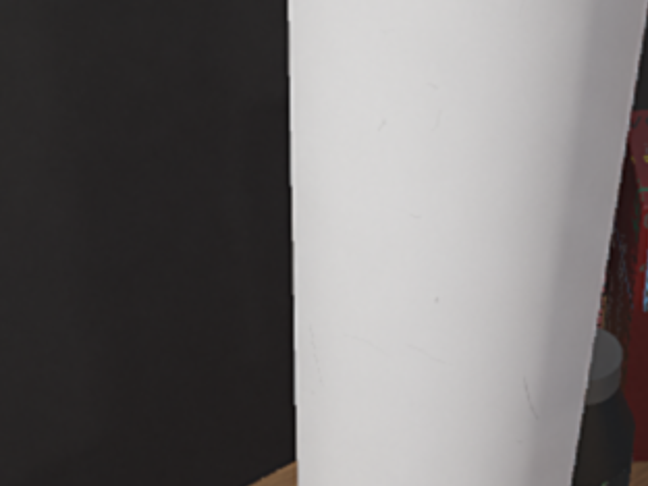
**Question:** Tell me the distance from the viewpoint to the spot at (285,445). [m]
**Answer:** approximately 1.109 m

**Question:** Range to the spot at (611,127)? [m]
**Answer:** approximately 0.337 m

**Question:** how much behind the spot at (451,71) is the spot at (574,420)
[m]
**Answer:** approximately 0.090 m

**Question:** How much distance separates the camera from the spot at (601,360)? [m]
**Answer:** approximately 0.618 m

